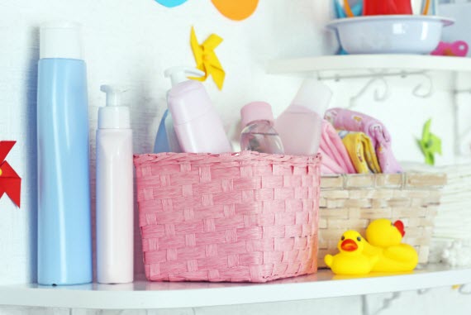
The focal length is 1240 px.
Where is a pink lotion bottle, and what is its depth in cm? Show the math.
Pixel: (194, 114)
Opposite edges: (173, 67), (211, 152)
Span in the image = √((211 − 173)² + (152 − 67)²) = 93 px
Actual span ≈ 9.2 cm
Distance from the camera = focal length × actual span / span in the image = 1240 × 9.2 / 93 = 122.7 cm
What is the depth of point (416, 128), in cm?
172.4
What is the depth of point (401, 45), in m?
1.42
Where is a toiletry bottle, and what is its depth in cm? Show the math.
Pixel: (62, 159)
Opposite edges: (59, 22), (64, 283)
Span in the image = √((64 − 59)² + (283 − 22)²) = 261 px
Actual span ≈ 24.8 cm
Distance from the camera = focal length × actual span / span in the image = 1240 × 24.8 / 261 = 117.8 cm
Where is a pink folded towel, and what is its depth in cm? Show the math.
Pixel: (369, 131)
Opposite edges: (331, 108), (402, 168)
Span in the image = √((402 − 331)² + (168 − 108)²) = 93 px
Actual span ≈ 10.8 cm
Distance from the camera = focal length × actual span / span in the image = 1240 × 10.8 / 93 = 144.0 cm
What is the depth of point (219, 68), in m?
1.41
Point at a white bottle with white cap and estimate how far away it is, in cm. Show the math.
Pixel: (115, 191)
Opposite edges: (111, 87), (115, 282)
Span in the image = √((115 − 111)² + (282 − 87)²) = 195 px
Actual span ≈ 18.8 cm
Distance from the camera = focal length × actual span / span in the image = 1240 × 18.8 / 195 = 119.5 cm
